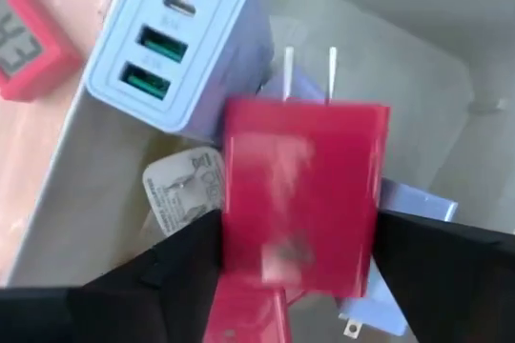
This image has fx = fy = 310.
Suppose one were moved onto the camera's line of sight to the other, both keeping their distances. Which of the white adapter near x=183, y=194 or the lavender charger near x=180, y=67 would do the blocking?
the lavender charger
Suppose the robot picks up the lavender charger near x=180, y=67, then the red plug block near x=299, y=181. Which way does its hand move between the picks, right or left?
right
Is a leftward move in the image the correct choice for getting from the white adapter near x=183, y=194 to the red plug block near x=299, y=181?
no
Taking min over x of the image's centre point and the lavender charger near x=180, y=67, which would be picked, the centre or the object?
the object
